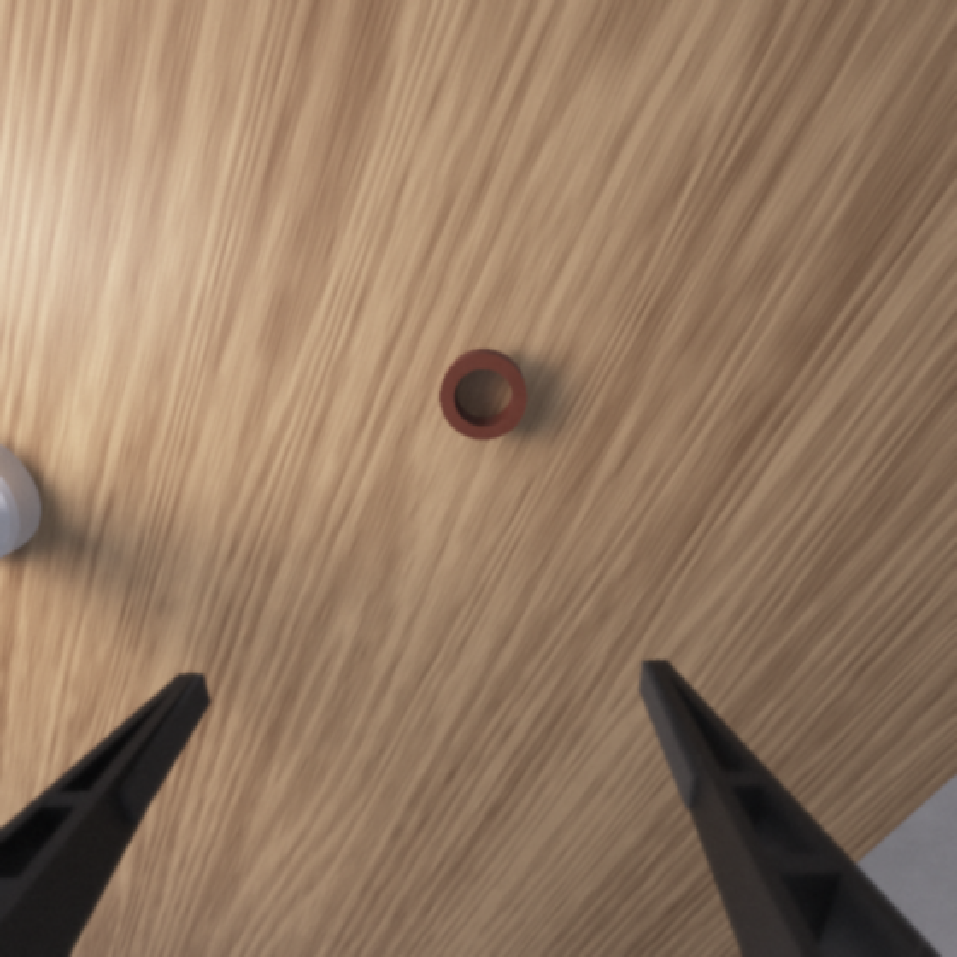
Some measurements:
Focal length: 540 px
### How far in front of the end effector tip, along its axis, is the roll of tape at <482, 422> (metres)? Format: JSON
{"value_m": 0.224}

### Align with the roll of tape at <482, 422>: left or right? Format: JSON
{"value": "right"}

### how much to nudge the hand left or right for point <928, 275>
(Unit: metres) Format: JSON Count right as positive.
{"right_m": 0.246}

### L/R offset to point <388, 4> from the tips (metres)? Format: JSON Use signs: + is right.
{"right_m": -0.029}

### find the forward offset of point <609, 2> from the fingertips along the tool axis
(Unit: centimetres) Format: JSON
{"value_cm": 23.2}

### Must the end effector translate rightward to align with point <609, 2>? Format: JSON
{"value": true}

